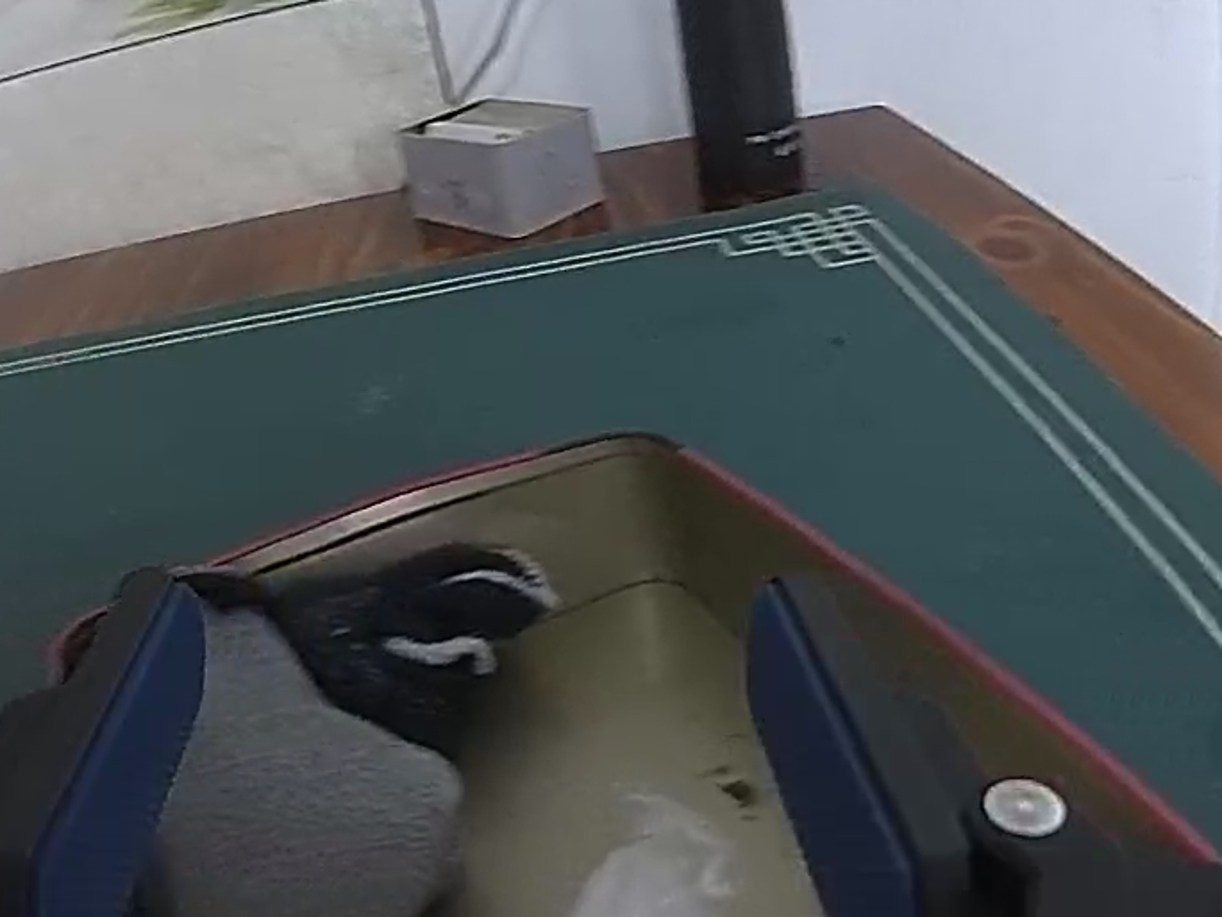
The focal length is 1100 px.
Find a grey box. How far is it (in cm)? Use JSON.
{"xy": [497, 165], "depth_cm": 63.5}
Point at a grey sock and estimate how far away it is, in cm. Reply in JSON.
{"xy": [309, 835], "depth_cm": 19.6}
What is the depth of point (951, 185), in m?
0.60
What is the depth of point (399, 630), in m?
0.26
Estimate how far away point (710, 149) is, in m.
0.65
